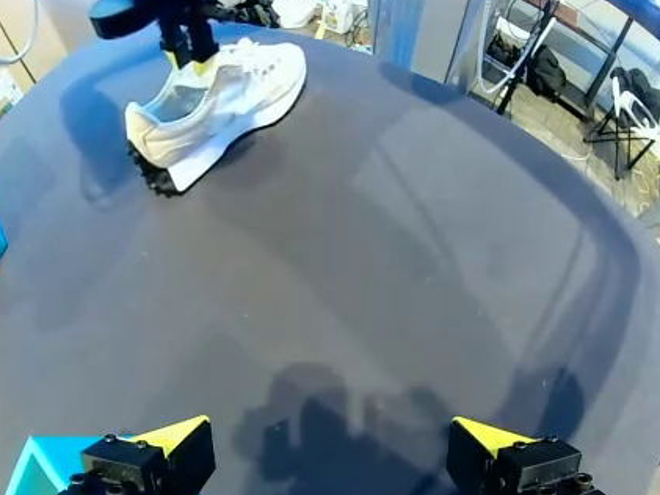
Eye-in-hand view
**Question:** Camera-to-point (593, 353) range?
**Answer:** Approximately 0.287 metres.

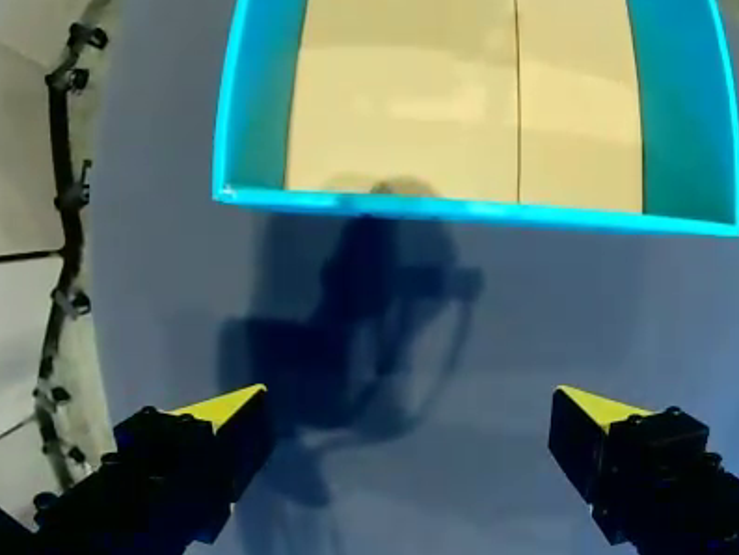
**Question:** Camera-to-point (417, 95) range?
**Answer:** Approximately 0.325 metres.

